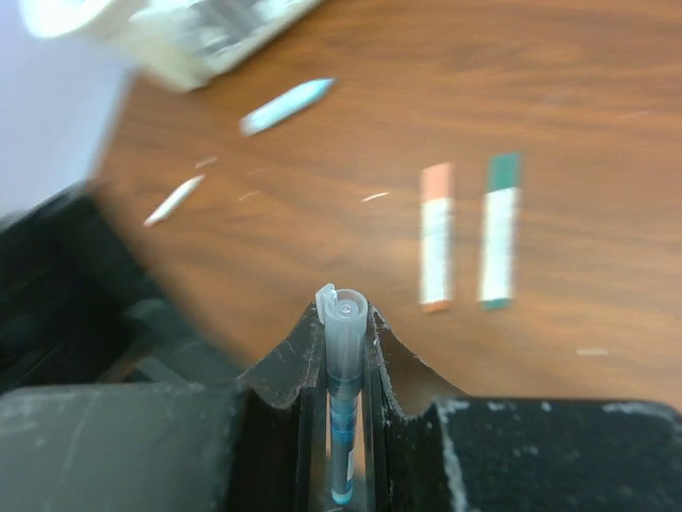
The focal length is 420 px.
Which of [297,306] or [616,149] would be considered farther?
[297,306]

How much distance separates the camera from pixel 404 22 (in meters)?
0.41

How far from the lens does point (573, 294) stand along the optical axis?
0.30 metres

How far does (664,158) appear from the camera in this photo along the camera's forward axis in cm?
28.9

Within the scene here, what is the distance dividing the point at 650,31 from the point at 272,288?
0.38 m

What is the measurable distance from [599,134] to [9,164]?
2.258ft

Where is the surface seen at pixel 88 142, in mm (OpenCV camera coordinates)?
(-388, -179, 617)

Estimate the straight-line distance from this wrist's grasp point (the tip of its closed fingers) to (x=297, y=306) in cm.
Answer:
25.7

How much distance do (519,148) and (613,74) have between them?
84 millimetres

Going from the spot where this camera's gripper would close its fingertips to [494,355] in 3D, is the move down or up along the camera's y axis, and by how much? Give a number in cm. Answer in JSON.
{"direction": "down", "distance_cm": 5.2}

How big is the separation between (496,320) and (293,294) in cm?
18.7

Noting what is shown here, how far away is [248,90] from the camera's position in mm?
484

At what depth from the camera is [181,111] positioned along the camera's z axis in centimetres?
53.0

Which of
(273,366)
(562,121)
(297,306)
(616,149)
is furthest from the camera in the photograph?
(297,306)

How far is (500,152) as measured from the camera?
34.1 centimetres

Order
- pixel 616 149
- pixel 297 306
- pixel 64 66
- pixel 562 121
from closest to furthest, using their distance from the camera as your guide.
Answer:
pixel 616 149, pixel 562 121, pixel 297 306, pixel 64 66

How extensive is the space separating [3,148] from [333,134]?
0.46 meters

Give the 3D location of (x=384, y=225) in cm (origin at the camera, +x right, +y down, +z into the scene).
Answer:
(3.1, -3.3, 37.5)

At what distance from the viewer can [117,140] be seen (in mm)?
583

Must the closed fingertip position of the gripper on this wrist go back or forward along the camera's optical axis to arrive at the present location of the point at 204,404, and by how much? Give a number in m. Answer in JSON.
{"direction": "back", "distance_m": 0.116}

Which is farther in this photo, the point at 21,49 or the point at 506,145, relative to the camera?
the point at 21,49

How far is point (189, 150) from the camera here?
1.674 feet

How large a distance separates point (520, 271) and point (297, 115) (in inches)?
10.85

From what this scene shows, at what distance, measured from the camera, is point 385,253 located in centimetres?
37.0

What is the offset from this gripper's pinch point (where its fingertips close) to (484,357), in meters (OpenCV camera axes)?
(0.104, 0.055, 0.169)

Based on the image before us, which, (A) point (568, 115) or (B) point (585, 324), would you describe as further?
(A) point (568, 115)

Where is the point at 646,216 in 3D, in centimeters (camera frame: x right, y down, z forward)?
(20.6, -3.2, 28.8)
